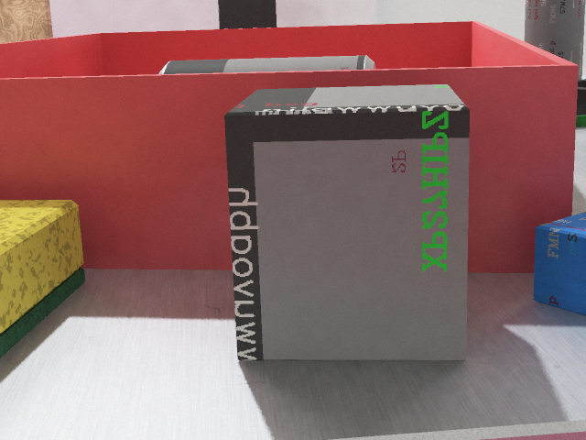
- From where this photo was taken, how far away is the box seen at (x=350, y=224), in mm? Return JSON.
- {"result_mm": 236}
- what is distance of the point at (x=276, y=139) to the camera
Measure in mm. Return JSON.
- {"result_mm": 232}
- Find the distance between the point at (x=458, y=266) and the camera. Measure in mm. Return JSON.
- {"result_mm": 236}
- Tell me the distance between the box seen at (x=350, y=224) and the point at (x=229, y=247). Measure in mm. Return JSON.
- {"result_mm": 106}
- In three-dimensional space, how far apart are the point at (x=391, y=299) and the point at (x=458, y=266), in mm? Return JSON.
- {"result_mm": 20}
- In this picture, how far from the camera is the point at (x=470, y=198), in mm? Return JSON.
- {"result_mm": 315}
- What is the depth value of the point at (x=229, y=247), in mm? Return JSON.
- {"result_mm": 333}
